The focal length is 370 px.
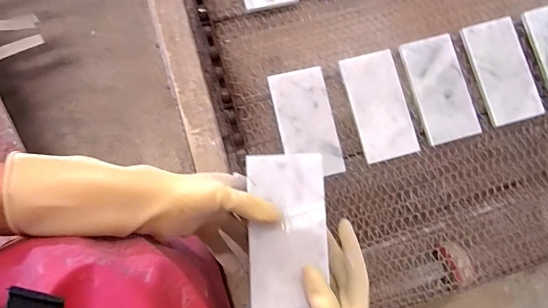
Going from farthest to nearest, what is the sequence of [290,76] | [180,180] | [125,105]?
[125,105] → [290,76] → [180,180]

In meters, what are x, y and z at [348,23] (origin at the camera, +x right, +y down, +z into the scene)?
(0.118, -0.207, 0.589)

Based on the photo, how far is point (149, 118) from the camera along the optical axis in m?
1.310

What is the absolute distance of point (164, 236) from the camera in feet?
1.213

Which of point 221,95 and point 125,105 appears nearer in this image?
point 221,95

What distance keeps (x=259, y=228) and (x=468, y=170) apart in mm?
370

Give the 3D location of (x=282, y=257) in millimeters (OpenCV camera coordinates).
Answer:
(9, 103, 369)

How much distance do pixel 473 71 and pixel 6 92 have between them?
1.445m

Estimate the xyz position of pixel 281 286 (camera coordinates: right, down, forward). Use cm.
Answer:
(0.7, 13.0, 36.5)

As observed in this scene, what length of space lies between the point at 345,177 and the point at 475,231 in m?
0.212

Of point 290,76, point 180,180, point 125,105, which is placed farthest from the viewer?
point 125,105

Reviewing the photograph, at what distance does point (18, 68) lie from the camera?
4.316 ft

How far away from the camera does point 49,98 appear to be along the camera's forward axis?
1.324 metres

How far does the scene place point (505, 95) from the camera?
569 millimetres

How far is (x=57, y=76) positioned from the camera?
1347 millimetres

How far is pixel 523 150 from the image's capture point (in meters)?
0.584

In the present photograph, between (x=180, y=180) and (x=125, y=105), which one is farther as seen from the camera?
(x=125, y=105)

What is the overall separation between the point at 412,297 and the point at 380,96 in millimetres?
300

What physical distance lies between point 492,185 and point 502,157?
0.164 feet

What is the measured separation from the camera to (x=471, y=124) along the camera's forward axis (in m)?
0.551

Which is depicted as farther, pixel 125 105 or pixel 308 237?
pixel 125 105

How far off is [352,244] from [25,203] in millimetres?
322

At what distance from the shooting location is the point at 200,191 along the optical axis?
0.350m
